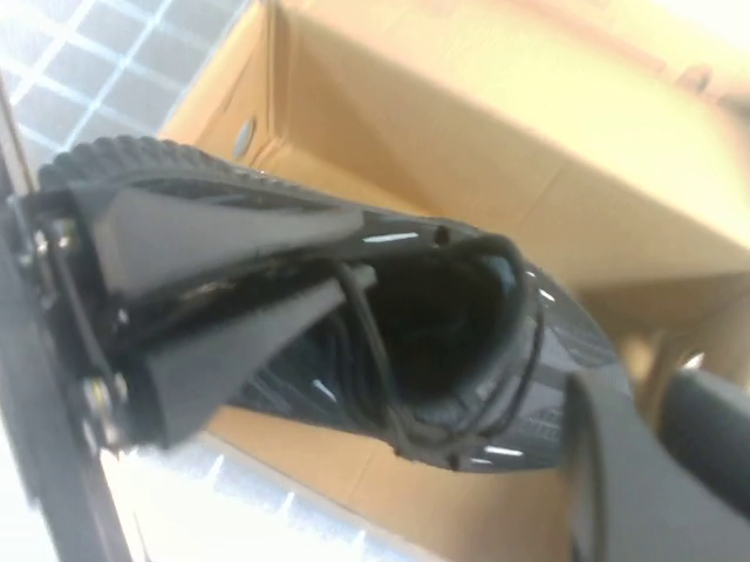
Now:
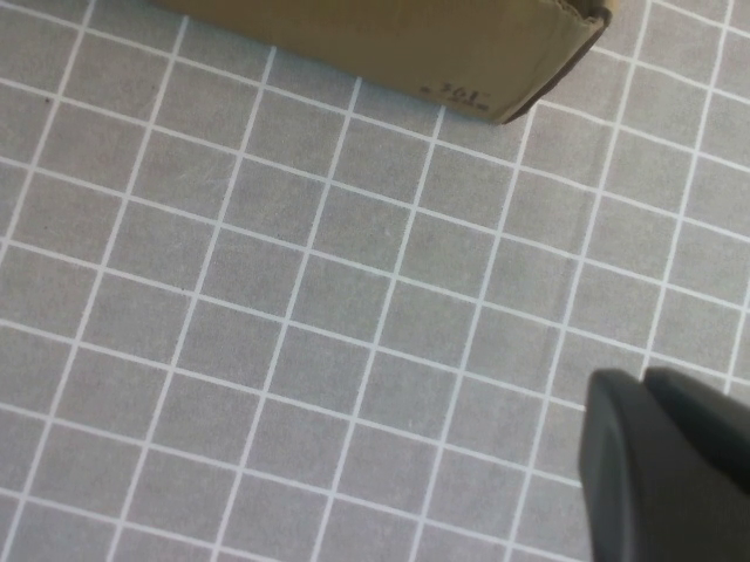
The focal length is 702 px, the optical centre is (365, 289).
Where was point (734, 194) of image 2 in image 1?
out of view
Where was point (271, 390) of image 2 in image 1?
out of view
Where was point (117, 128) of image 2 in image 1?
out of view
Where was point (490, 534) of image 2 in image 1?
out of view
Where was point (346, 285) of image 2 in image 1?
out of view
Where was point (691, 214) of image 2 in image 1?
out of view
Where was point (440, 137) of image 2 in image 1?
out of view
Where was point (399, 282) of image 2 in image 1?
out of view
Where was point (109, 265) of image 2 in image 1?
out of view
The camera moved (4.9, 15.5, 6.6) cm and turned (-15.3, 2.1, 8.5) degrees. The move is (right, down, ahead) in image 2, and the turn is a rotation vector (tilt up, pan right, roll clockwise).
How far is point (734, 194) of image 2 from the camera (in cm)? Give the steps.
In image 1: out of view, so can't triangulate
Estimated depth ≈ 40.7 cm
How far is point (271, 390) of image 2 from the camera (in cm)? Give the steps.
In image 1: out of view, so can't triangulate
Estimated depth ≈ 36.7 cm
